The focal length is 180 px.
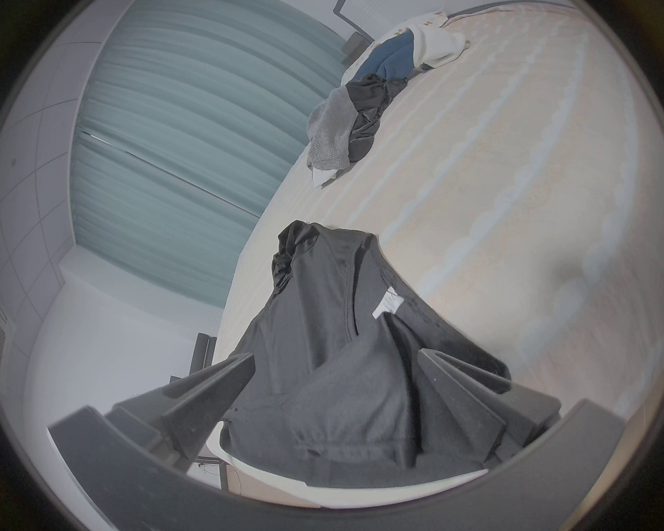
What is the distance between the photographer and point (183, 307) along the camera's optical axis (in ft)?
6.400

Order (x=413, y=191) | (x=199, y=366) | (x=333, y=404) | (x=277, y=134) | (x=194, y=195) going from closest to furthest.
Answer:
(x=333, y=404), (x=413, y=191), (x=277, y=134), (x=194, y=195), (x=199, y=366)

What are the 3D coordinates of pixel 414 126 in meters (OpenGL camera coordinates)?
(0.125, 0.209, -0.214)

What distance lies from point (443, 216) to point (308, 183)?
485 millimetres

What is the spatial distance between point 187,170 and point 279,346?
175.3cm

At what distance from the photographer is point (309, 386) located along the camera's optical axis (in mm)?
175

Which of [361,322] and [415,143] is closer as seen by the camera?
[361,322]

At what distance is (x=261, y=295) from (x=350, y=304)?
344 mm

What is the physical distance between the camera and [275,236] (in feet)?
1.960

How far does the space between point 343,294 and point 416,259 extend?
8.9 centimetres

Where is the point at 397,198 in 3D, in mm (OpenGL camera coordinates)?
(76, 77, -193)

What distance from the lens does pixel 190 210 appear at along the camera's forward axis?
141.6 cm

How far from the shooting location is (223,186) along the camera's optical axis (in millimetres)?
1358

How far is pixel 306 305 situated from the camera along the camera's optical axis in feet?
0.795

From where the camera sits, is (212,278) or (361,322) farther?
(212,278)

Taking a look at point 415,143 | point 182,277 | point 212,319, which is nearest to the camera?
point 415,143

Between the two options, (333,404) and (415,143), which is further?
(415,143)

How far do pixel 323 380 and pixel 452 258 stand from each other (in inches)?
6.43

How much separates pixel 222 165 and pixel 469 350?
5.824 ft

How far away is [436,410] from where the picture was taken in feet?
0.269

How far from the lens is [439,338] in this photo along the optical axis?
0.104 meters

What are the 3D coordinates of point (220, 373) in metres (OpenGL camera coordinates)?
(-0.048, -0.047, -0.063)

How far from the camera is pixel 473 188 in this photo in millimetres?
121
